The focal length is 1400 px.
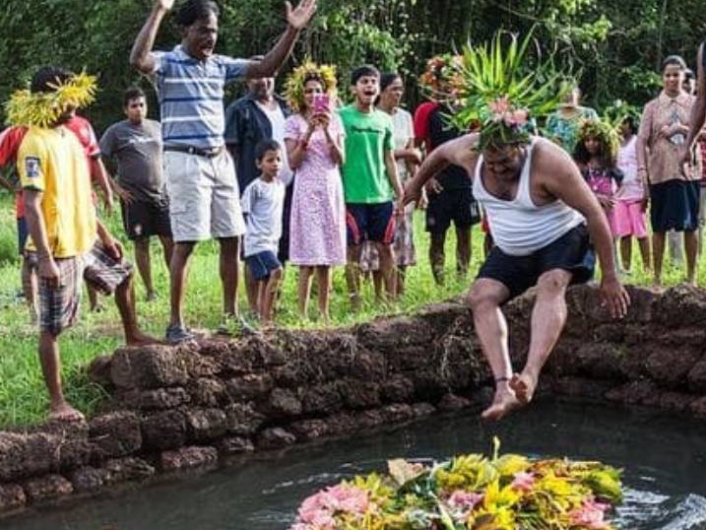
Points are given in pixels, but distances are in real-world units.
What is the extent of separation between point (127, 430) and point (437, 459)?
71.8 inches

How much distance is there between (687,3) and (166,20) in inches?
306

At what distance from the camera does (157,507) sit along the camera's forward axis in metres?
7.54

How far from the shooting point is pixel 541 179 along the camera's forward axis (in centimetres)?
683

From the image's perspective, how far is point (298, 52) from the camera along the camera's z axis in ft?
54.8

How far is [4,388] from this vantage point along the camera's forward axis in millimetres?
8251

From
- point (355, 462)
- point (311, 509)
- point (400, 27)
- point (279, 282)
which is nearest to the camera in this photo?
point (311, 509)

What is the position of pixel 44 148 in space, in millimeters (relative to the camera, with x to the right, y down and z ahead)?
(-1665, -631, 7611)

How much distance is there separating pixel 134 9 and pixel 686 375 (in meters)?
10.9

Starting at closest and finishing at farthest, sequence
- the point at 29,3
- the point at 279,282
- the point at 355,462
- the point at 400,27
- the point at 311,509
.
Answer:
the point at 311,509, the point at 355,462, the point at 279,282, the point at 400,27, the point at 29,3

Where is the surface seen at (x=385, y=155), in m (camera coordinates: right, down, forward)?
(0.24, -0.80, 10.24)

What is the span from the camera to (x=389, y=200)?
33.7 ft

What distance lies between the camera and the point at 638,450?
8347 millimetres

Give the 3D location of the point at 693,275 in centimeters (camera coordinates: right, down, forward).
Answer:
(249, 8, 1012)

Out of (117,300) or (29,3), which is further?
(29,3)

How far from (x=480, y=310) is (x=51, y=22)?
15.0 metres

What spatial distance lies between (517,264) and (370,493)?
1.37m

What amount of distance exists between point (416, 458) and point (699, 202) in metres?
3.59

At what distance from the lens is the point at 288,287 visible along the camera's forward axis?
11.7m

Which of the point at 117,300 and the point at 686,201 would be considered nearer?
the point at 117,300

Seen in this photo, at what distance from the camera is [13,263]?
48.9 ft

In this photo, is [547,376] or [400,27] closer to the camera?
[547,376]

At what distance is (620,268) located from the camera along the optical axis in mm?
11198
